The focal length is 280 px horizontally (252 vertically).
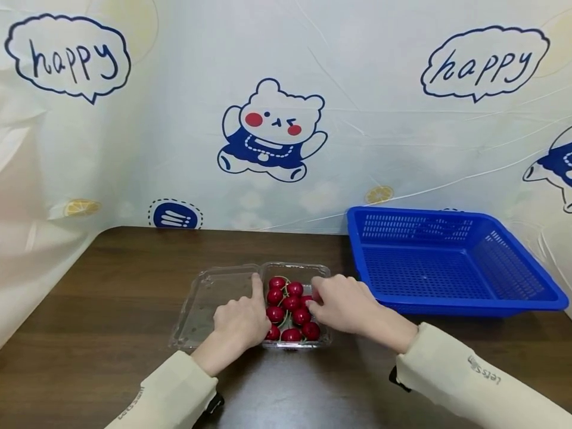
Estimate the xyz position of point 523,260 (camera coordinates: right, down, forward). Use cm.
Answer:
(45.8, 9.9, 51.2)

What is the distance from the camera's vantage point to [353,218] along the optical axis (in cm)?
58.4

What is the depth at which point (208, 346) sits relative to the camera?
355mm

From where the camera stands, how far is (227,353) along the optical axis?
0.35 metres

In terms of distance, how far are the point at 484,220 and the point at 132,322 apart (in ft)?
2.44

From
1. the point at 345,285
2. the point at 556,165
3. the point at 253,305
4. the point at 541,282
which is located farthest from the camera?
the point at 556,165

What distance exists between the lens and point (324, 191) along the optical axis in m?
0.60

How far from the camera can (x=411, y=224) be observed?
643 mm

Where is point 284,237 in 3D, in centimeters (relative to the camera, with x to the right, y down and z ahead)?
(-0.2, 6.6, 71.8)

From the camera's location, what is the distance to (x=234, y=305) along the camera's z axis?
428mm

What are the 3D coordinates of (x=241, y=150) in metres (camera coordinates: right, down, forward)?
(-0.082, -0.134, 0.530)

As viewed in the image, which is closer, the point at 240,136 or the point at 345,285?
the point at 345,285

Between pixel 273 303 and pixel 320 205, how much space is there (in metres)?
0.26

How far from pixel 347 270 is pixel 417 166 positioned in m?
0.28

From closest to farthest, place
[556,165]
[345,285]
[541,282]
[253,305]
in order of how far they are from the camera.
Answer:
[345,285]
[253,305]
[541,282]
[556,165]

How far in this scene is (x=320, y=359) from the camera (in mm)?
442

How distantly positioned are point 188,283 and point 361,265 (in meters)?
0.34

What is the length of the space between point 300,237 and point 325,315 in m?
0.38

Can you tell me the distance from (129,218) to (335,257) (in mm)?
496

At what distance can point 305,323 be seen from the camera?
475 millimetres

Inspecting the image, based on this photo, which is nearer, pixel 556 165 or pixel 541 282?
pixel 541 282

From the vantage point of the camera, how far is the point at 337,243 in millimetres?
708
